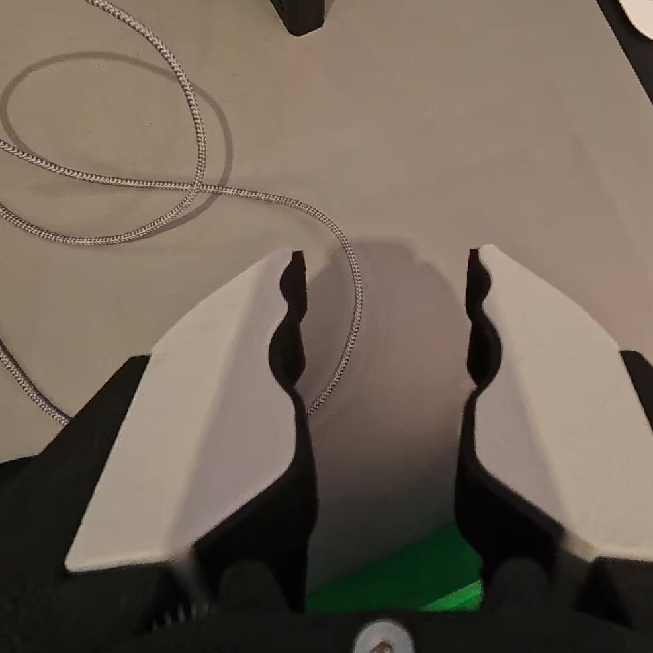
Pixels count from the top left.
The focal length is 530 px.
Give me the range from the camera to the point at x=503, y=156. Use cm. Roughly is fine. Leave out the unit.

31

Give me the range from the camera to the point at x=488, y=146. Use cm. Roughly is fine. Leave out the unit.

31

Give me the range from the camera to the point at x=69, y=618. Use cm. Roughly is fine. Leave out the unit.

6

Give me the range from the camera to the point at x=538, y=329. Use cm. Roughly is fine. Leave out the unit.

9

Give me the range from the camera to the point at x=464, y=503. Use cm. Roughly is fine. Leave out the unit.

8

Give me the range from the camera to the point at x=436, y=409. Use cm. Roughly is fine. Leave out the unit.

30

